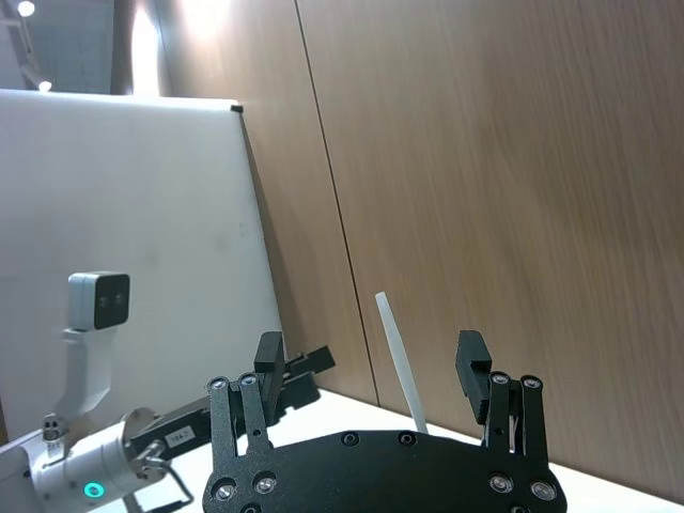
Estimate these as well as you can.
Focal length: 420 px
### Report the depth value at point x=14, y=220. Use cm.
72.5 centimeters

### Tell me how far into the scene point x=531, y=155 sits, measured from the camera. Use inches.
15.0 inches

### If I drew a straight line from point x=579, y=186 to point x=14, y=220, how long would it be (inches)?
33.7 inches

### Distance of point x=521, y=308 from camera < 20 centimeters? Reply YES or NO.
NO

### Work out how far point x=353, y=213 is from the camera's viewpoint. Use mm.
643 millimeters

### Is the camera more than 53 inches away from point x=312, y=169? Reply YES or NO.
NO

